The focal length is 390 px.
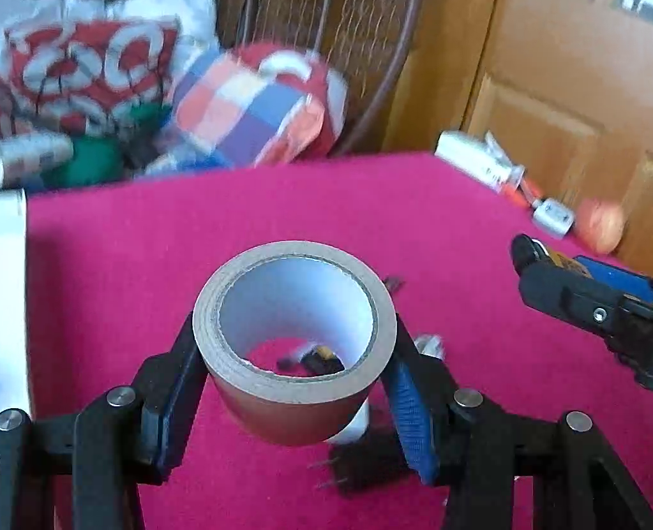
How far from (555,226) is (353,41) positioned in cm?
46.4

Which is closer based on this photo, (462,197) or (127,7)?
(462,197)

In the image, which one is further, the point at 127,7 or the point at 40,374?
the point at 127,7

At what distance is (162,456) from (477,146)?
2.192 ft

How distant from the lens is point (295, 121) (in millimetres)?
473

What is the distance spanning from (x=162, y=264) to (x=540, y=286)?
0.27 meters

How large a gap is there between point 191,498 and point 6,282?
21.5 centimetres

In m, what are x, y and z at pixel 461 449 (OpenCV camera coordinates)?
(0.028, 0.037, 0.070)

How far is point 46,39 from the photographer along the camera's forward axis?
0.51 metres

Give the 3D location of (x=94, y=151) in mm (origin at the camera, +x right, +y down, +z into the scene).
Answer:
(-296, -141, 424)

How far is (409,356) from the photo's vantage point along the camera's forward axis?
9.6 centimetres

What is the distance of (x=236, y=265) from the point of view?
0.344 ft

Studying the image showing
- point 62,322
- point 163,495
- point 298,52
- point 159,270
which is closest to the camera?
point 163,495

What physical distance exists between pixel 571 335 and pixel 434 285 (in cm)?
15.9

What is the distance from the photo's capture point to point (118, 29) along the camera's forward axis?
612mm

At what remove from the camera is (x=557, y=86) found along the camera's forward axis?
0.51 meters

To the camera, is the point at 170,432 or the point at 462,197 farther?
the point at 462,197

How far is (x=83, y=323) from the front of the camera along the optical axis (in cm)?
23.0

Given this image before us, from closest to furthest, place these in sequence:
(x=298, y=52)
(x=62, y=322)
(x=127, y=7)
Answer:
(x=62, y=322) < (x=298, y=52) < (x=127, y=7)

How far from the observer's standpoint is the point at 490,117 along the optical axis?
0.63 metres

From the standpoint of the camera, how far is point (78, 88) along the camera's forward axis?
1.871 feet

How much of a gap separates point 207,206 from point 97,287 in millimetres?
152

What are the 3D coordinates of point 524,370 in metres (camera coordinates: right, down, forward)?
(0.165, 0.090, 0.290)
